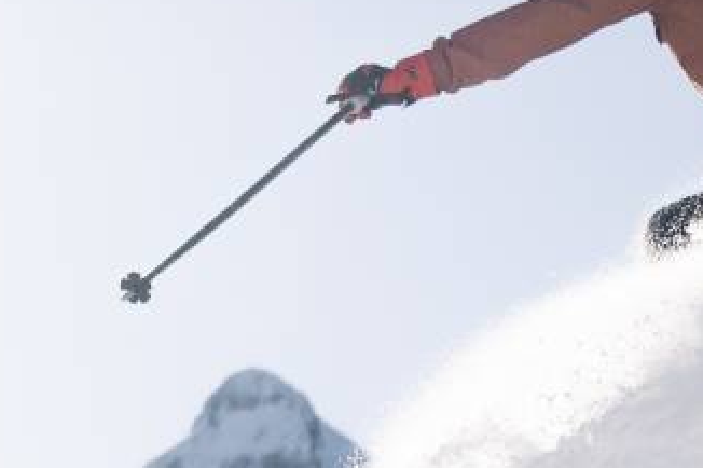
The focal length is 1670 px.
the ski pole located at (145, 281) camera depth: 4301 mm
